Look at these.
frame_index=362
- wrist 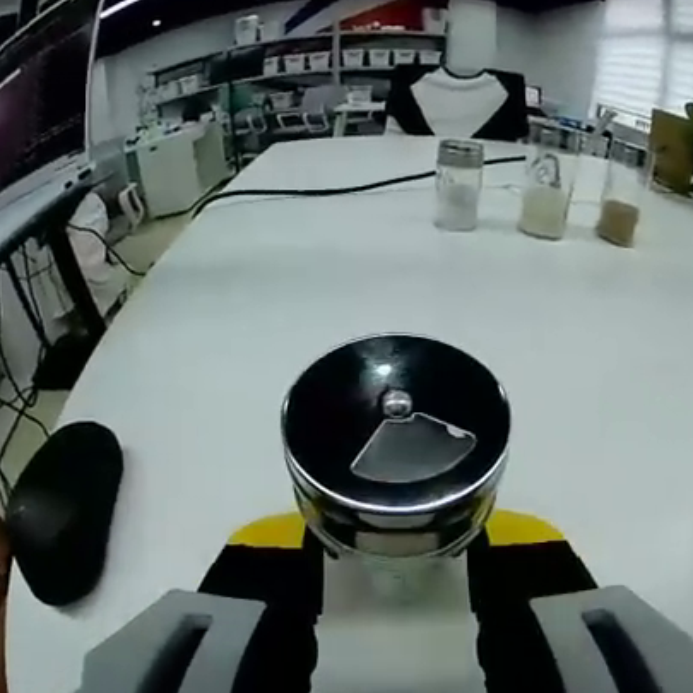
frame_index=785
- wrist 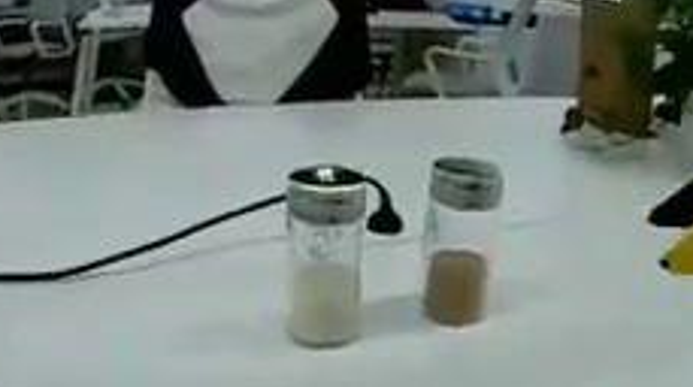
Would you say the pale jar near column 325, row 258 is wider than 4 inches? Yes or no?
no
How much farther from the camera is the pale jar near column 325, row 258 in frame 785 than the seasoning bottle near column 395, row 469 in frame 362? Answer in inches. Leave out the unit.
14.4
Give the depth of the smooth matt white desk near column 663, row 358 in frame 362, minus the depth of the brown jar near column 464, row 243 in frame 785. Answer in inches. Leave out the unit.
-10.5
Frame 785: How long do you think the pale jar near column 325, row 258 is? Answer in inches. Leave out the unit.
5.1
